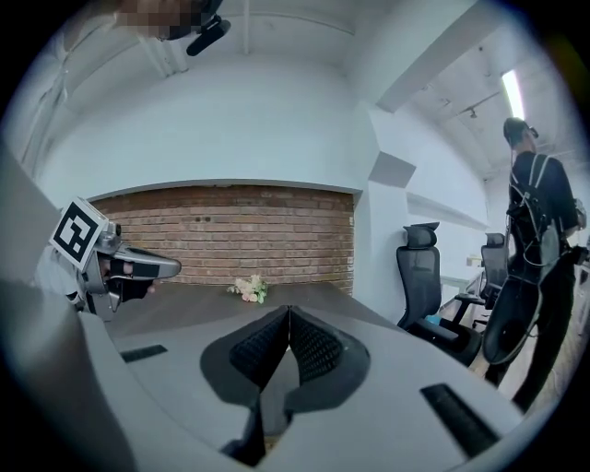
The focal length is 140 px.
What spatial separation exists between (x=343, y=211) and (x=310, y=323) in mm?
1039

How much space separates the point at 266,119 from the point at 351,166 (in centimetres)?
68.4

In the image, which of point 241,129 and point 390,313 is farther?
point 390,313

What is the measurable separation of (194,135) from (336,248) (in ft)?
4.192

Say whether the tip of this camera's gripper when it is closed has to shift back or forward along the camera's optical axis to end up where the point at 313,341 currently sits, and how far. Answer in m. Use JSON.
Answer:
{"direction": "back", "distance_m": 0.029}

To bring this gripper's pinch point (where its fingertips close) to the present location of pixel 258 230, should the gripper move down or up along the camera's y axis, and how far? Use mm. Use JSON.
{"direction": "up", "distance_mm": 104}

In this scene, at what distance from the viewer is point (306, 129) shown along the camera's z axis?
835 millimetres

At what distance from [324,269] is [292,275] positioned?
239mm

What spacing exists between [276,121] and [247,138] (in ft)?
0.811

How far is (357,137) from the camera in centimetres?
87.8

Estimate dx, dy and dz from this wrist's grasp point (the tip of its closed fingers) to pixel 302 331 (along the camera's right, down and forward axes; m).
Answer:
(0.014, 0.015, -0.016)

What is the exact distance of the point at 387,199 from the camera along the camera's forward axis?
2.894 feet

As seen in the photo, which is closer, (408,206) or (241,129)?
(241,129)

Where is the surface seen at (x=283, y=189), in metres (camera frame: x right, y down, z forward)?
(-0.072, -0.335, 0.932)

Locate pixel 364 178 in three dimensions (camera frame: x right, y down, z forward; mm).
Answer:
(497, -418, 874)

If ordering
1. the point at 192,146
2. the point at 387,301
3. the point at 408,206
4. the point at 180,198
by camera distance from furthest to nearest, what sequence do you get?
the point at 408,206 > the point at 387,301 > the point at 180,198 > the point at 192,146

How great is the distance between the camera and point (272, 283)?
0.902 metres

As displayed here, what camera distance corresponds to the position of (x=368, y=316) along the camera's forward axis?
1.554 feet

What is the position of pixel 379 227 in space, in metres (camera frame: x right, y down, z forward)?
(0.583, -0.072, 0.862)

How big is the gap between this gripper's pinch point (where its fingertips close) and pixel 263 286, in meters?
0.660

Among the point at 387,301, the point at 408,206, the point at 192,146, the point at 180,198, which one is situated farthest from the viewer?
the point at 408,206

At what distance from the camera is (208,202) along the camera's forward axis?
2.721 feet

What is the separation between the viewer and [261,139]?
77.2 cm

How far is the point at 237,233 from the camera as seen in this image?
0.866 meters

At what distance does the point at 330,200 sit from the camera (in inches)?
39.46

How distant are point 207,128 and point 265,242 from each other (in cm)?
88.2
